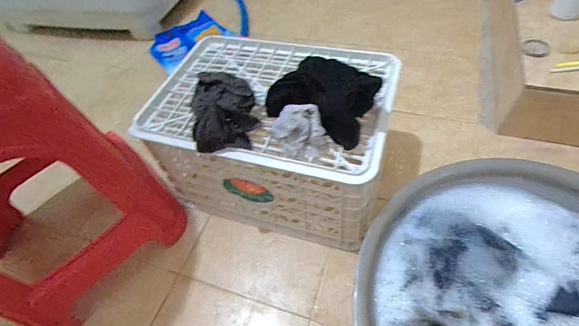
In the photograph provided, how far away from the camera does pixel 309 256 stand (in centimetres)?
70.3

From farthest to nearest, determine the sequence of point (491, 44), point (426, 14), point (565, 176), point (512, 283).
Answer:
point (426, 14)
point (491, 44)
point (565, 176)
point (512, 283)

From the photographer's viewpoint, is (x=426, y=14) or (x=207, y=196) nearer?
(x=207, y=196)

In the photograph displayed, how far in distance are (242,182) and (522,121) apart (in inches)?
28.21

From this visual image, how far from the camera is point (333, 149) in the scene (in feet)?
1.804

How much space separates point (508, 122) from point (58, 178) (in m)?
1.305

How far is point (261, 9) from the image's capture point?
4.448 feet

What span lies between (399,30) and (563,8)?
0.490m

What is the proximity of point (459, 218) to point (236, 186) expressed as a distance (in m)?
0.425

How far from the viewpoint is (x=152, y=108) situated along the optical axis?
662 mm

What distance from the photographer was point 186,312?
0.680 m

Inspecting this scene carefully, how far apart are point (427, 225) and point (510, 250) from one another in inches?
5.49

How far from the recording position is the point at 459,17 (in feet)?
3.895

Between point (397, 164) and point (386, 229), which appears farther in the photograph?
point (397, 164)

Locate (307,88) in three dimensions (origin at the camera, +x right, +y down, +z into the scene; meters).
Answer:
(0.034, -0.139, 0.594)

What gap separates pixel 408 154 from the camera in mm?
836

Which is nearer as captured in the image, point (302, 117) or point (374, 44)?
point (302, 117)

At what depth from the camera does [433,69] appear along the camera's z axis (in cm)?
105.4

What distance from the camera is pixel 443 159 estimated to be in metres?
0.818

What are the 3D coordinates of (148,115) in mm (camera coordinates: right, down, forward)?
(-282, -96, 652)

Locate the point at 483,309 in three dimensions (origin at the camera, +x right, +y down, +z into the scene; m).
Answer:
(0.305, 0.230, 0.499)

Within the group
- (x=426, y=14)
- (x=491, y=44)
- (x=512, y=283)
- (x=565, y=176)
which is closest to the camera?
(x=512, y=283)

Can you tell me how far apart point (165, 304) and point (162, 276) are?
58 mm
